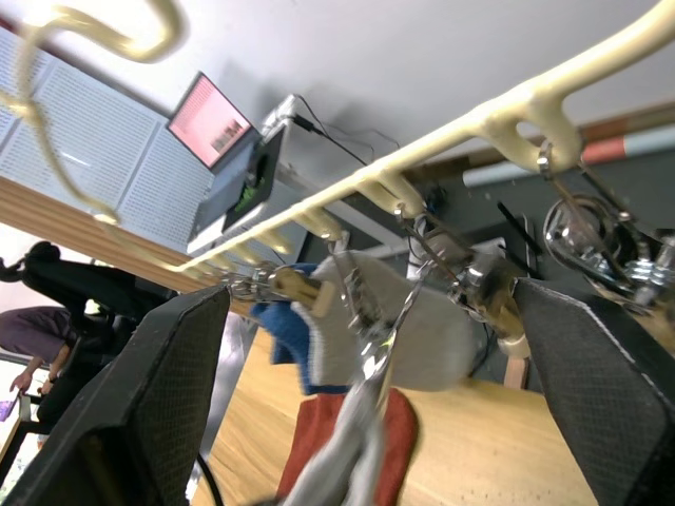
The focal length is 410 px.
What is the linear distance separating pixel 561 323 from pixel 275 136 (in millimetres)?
1159

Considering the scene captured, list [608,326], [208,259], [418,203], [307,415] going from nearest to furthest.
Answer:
[608,326] < [418,203] < [208,259] < [307,415]

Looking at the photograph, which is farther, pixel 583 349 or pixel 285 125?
pixel 285 125

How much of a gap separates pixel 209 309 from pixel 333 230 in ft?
0.305

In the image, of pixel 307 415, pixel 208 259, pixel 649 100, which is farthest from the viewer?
pixel 649 100

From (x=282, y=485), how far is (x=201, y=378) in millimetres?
471

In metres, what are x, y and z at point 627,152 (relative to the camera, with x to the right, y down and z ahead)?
(0.794, -0.273, 1.117)

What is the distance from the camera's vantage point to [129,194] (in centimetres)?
164.1

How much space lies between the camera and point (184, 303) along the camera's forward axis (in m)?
0.084

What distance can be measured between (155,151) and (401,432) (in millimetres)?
1638

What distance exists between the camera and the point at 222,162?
1.484m

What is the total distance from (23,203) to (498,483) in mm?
523

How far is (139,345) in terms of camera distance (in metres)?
0.070

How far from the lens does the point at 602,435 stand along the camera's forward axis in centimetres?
7.1

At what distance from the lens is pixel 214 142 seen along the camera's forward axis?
1430 mm

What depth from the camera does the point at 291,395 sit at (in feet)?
1.786

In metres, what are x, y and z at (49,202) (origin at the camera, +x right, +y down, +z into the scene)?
(-0.318, -0.054, 0.449)

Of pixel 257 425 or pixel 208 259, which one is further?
pixel 257 425

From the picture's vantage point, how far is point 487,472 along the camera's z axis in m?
0.324

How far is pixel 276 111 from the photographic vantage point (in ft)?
4.092

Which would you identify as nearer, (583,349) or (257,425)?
(583,349)

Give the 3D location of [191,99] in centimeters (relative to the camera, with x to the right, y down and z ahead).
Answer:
(-47.8, -49.7, 133.7)
